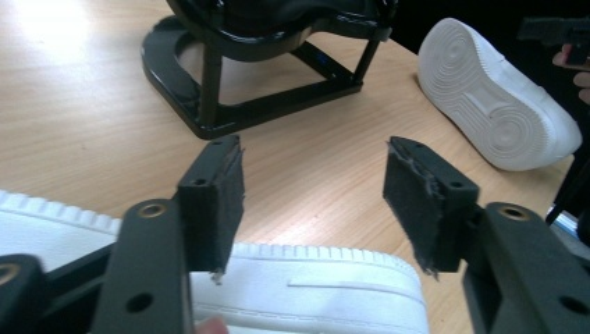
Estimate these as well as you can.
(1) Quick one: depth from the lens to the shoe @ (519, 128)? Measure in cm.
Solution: about 36.9 centimetres
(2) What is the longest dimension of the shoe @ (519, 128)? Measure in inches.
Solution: about 10.3 inches
